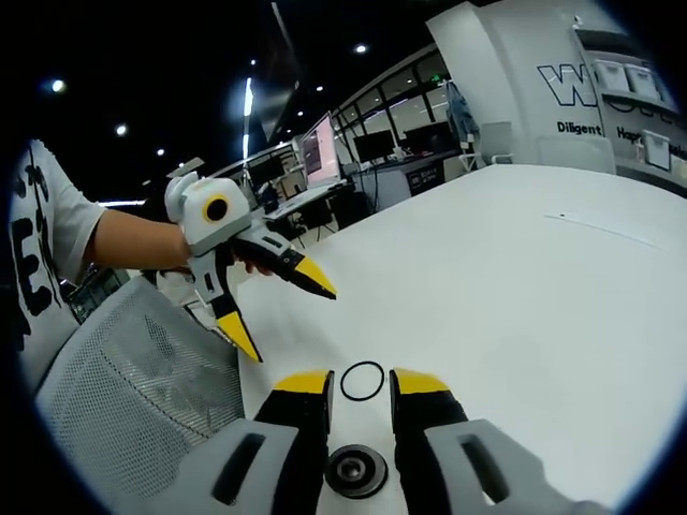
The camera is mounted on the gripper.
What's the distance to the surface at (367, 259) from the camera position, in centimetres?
42.3 centimetres

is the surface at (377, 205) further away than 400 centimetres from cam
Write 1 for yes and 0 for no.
0

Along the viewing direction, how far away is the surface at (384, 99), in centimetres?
329.9 centimetres

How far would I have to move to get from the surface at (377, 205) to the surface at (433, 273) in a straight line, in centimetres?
215.7 centimetres

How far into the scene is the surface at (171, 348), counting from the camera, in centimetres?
19.2 centimetres

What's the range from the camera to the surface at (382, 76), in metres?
2.973 metres

